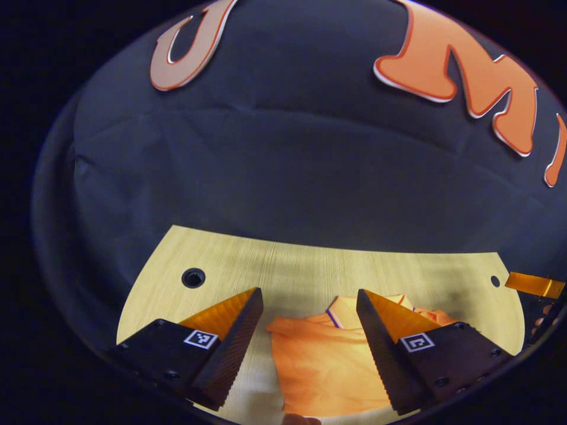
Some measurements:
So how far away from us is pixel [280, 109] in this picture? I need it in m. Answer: 0.255 metres
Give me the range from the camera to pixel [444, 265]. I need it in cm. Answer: 37.4 centimetres
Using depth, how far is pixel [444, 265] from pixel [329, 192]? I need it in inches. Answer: 16.9 inches
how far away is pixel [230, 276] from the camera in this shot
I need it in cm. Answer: 38.4 centimetres
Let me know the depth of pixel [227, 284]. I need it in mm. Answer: 365 millimetres
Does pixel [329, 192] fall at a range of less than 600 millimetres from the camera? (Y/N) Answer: Y
